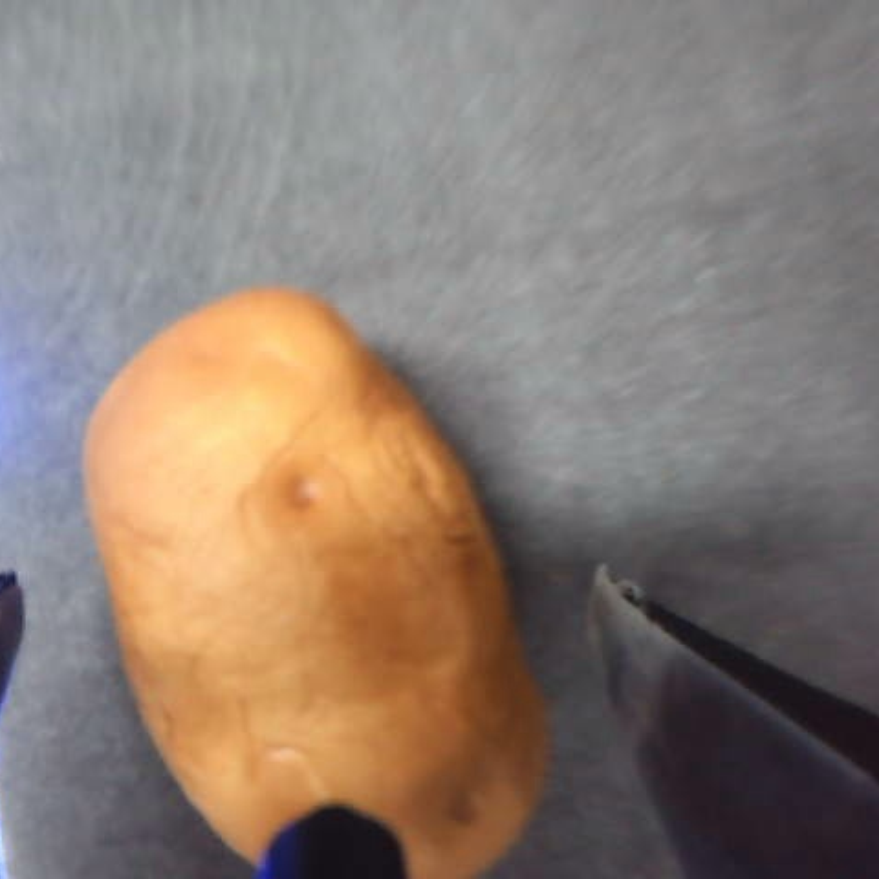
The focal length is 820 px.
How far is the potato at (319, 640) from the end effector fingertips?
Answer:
I estimate 1.1 in.
